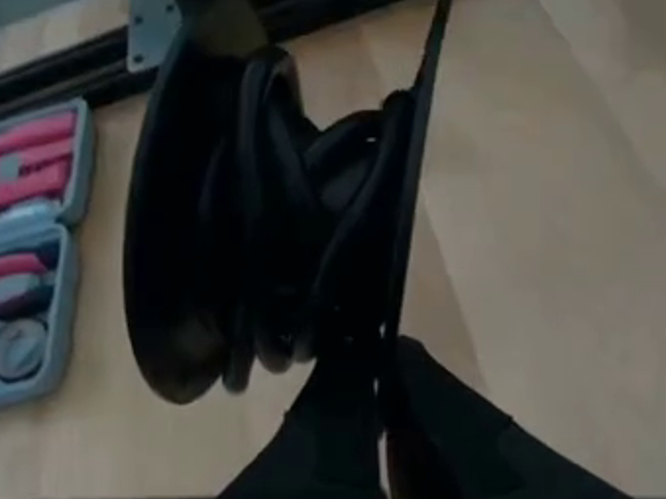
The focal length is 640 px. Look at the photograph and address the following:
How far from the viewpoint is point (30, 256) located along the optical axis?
430 millimetres

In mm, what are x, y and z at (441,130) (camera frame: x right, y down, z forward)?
(71, -78, 422)

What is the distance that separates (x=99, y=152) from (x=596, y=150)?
0.363 meters

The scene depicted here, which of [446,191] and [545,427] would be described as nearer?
[545,427]

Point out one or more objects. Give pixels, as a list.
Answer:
- cord (409,193)

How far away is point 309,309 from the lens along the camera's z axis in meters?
0.109

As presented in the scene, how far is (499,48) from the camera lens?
0.447m

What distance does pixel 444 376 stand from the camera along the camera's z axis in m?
0.088

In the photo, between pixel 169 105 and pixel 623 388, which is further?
pixel 623 388

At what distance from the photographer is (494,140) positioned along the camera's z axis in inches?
15.92

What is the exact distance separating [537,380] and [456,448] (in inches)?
10.57

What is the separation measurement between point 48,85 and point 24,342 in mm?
261

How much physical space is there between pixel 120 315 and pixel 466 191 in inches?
9.18

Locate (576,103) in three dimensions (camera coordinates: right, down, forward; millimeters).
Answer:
(154, -92, 404)

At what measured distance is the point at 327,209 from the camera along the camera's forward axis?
11.1cm

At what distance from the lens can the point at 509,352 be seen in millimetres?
329

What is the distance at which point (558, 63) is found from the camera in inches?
16.73

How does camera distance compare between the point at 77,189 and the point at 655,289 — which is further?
the point at 77,189
